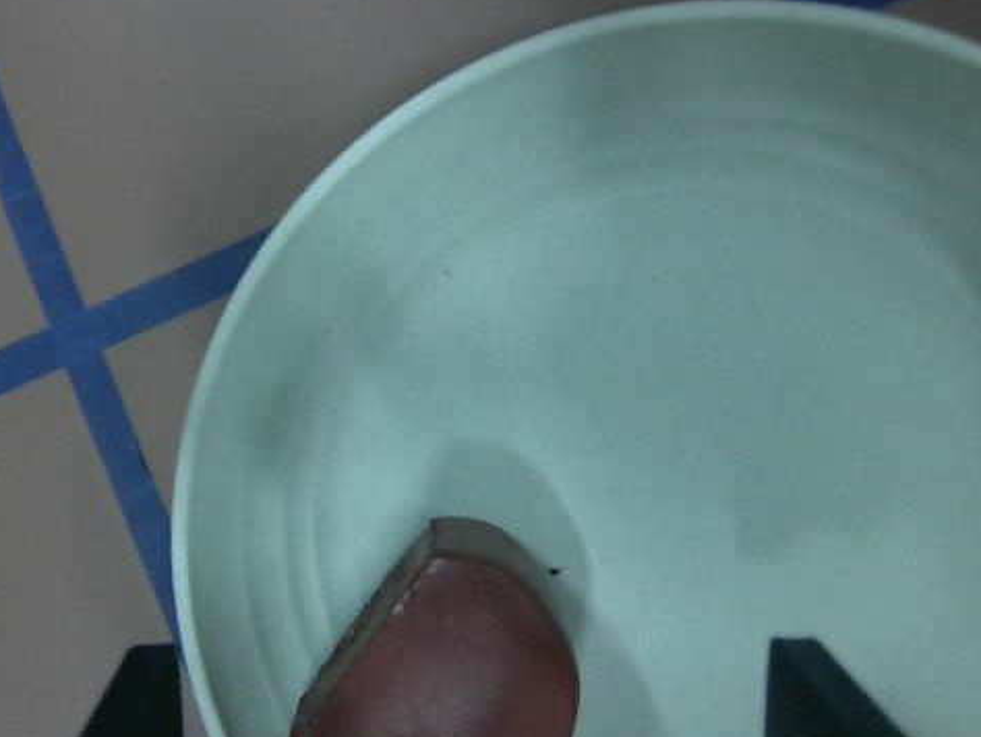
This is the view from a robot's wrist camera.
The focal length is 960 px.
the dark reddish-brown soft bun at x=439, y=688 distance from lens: 165 mm.
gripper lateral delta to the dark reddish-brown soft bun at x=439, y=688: 4 mm to the left.
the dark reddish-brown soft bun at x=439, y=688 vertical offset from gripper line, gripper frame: 6 mm down.
